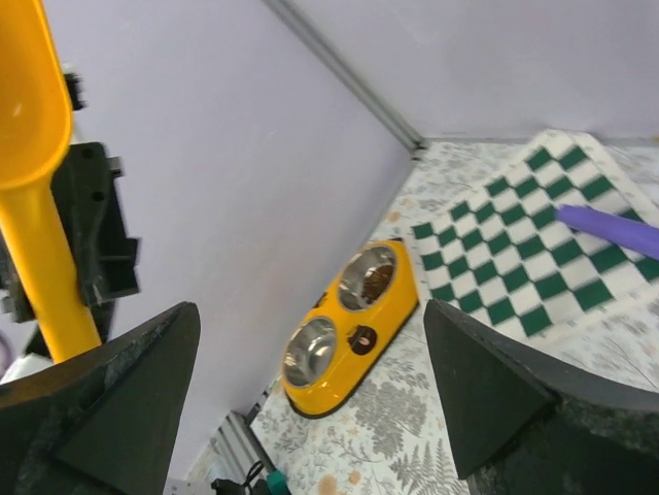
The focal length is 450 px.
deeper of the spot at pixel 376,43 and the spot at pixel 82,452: The spot at pixel 376,43.
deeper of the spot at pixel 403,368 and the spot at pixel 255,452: The spot at pixel 255,452.
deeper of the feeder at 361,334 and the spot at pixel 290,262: The spot at pixel 290,262.
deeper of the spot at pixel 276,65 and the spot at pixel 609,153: The spot at pixel 276,65.
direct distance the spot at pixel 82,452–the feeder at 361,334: 0.683 m.
